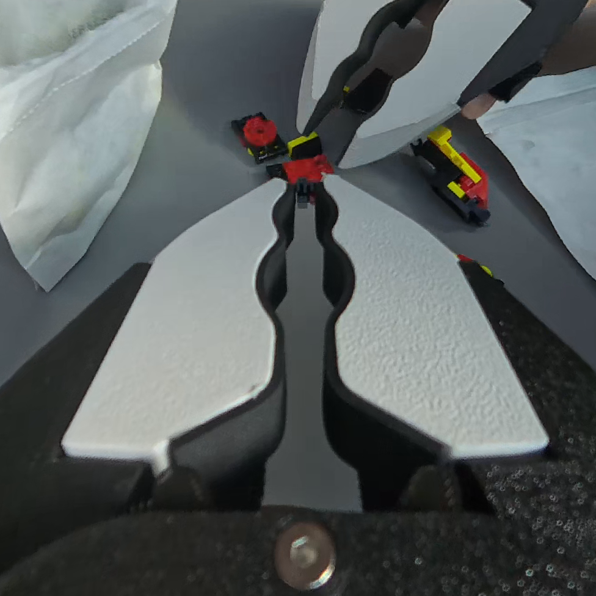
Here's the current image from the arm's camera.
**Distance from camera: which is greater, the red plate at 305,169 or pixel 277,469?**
The red plate at 305,169

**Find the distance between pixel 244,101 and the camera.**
24.5 cm

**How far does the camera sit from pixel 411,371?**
7.6 cm

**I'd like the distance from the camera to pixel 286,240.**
11.5 cm

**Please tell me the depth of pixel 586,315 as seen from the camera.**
21.3 cm

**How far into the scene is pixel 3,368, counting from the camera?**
17.6 cm

